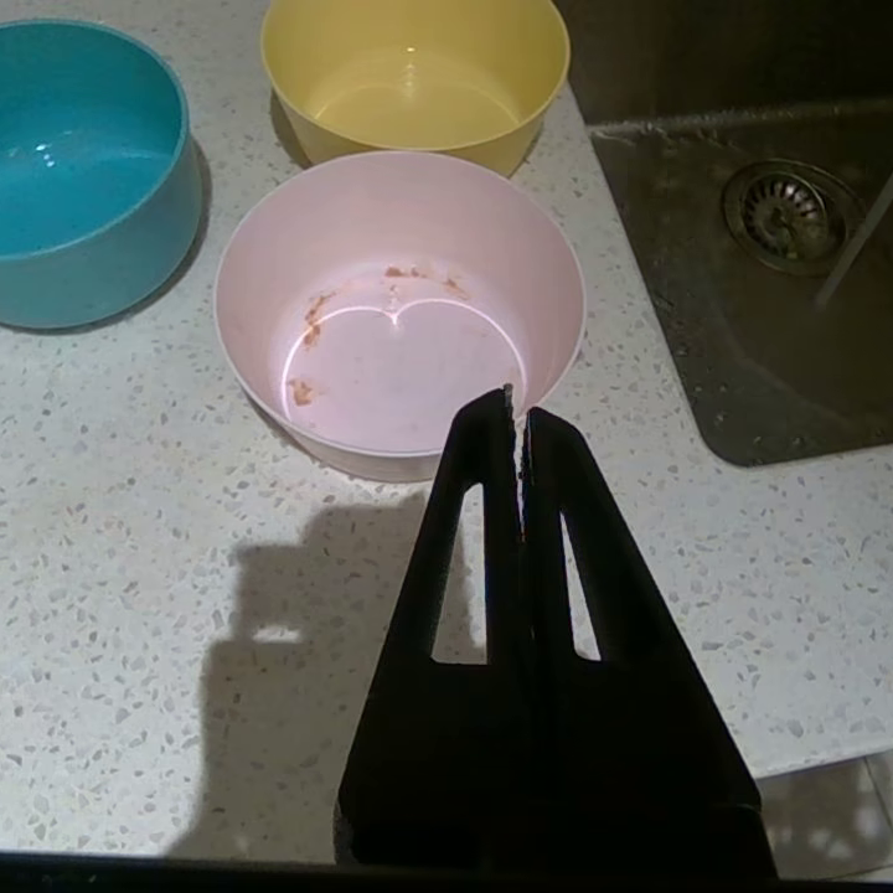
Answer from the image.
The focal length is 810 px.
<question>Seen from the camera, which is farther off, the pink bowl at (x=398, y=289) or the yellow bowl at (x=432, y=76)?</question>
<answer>The yellow bowl, I'd say.</answer>
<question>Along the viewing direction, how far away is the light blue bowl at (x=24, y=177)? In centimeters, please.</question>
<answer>I'd say 33.1 cm.</answer>
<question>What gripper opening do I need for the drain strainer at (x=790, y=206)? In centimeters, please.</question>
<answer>Probably around 10.5 cm.</answer>
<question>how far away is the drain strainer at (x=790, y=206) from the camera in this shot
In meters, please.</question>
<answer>Somewhere near 0.657 m.</answer>
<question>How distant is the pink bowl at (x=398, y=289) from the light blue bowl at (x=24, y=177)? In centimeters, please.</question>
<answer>That's roughly 16.3 cm.</answer>
